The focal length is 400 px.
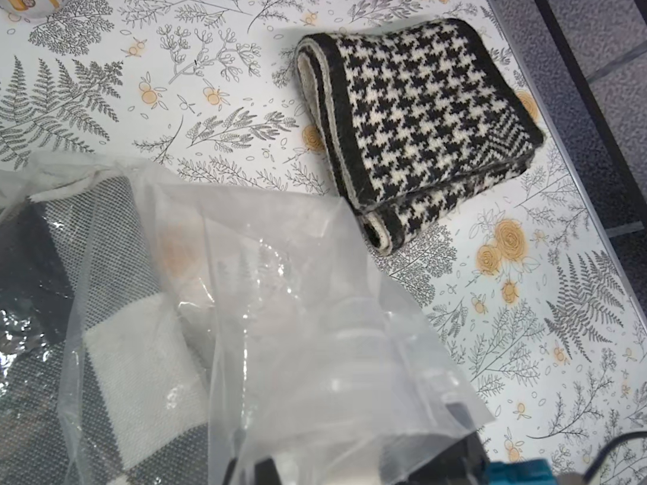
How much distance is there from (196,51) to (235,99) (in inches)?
2.16

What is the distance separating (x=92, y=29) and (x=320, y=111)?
0.21 m

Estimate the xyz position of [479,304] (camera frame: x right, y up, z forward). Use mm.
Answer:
(151, -59, 443)

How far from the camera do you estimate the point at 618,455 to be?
479 mm

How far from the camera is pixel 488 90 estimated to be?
0.44 meters

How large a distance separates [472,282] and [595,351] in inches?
6.68

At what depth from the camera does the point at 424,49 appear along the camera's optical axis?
0.43 m

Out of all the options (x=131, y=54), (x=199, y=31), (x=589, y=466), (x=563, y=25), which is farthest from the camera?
(x=563, y=25)

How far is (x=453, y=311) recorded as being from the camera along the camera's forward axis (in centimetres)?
42.6

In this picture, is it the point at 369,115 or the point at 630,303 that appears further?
the point at 630,303

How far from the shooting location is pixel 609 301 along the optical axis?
535 millimetres

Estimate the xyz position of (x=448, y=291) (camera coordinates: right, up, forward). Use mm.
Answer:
(118, -46, 429)

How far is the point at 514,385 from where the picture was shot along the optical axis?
0.44m

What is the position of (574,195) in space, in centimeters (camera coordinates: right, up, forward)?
(29.3, 5.2, 55.4)

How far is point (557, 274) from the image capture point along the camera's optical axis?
1.664ft

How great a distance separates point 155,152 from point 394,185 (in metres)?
0.21

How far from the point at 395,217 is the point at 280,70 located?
0.17 m

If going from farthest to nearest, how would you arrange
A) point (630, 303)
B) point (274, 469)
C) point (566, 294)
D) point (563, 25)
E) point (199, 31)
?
1. point (563, 25)
2. point (630, 303)
3. point (566, 294)
4. point (199, 31)
5. point (274, 469)

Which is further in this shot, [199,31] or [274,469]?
[199,31]

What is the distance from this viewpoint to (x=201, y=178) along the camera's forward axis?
1.087 ft

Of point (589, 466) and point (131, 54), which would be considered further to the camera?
point (589, 466)

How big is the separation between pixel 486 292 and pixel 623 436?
20.4 cm

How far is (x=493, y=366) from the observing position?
1.418 ft
